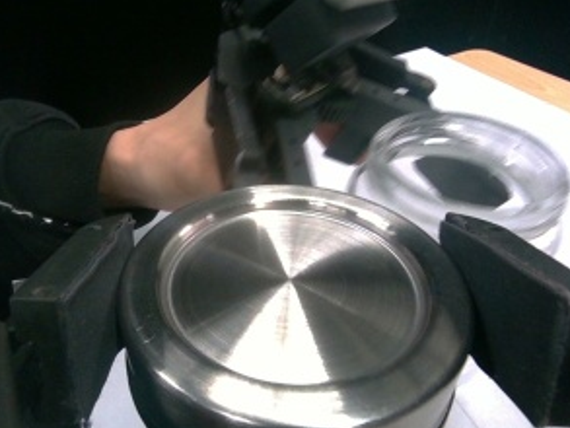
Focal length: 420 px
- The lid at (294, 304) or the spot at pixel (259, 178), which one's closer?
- The lid at (294, 304).
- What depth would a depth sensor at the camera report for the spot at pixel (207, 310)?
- 76mm.
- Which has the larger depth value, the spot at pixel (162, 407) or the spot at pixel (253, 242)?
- The spot at pixel (253, 242).
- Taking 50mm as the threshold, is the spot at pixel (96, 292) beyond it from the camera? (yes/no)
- Yes.
